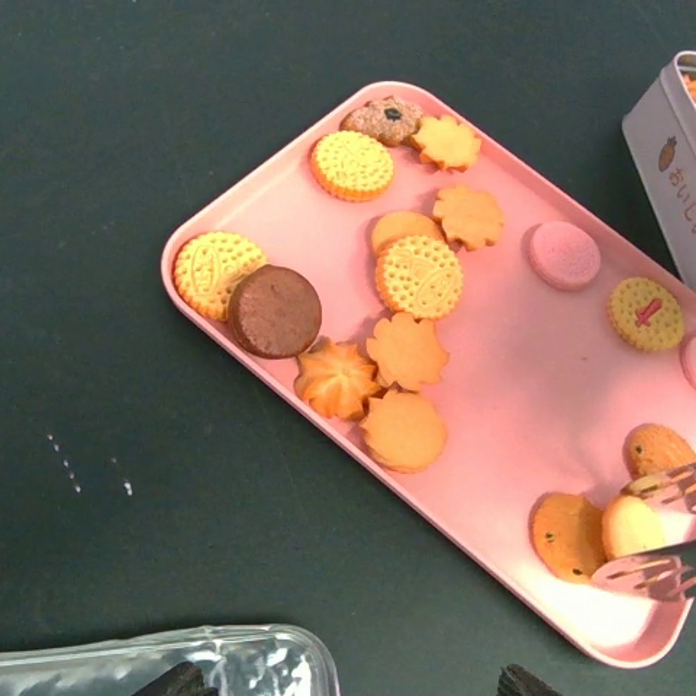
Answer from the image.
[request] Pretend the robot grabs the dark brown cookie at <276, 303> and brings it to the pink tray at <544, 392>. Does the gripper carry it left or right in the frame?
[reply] Right.
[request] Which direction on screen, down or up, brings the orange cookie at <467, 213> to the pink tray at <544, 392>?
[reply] Down.
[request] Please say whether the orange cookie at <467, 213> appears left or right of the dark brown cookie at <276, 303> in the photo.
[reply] Right.
